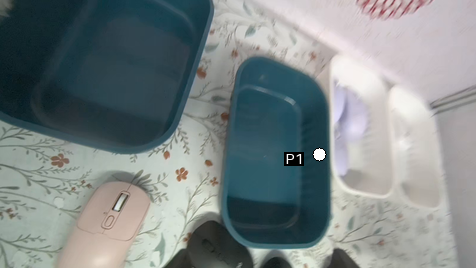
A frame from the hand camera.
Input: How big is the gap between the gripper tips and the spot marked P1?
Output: 0.250 m
